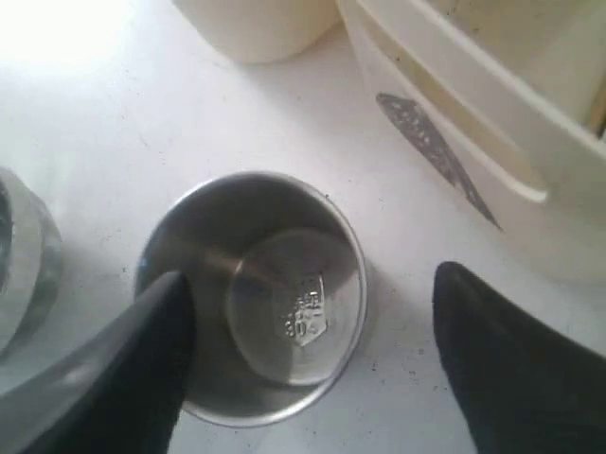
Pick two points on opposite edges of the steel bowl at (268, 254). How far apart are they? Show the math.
Physical span ~ 8.1 cm
Edge pixels: (211, 183), (305, 406)
Span in pixels = sqrt((305 - 211)**2 + (406 - 183)**2) = 242 px
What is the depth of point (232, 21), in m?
0.242
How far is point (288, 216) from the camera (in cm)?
21.2
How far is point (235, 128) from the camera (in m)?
0.270
